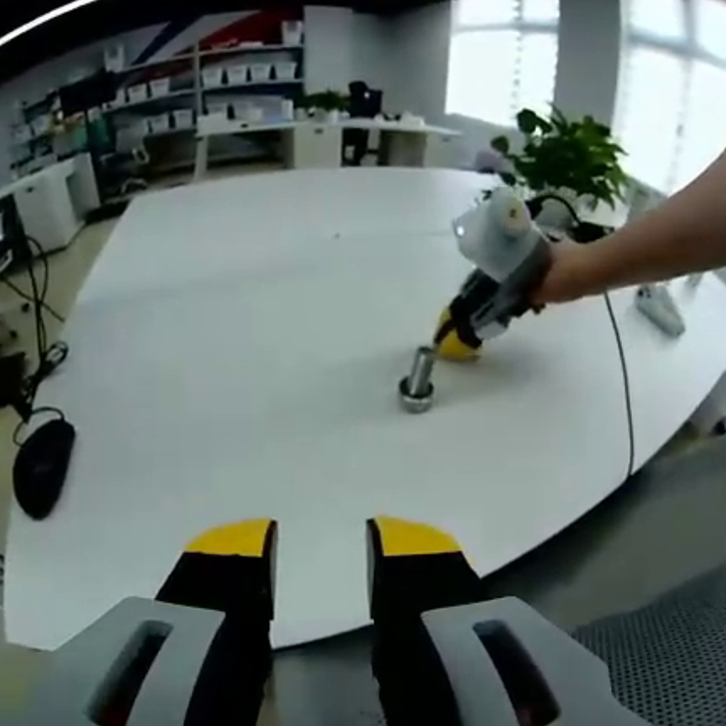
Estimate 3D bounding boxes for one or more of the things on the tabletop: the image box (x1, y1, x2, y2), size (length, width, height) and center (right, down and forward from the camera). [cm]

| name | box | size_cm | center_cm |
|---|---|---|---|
| silver metal bolt | [398, 347, 435, 413] | [3.0, 2.2, 6.5] | [5.3, 2.0, 33.8] |

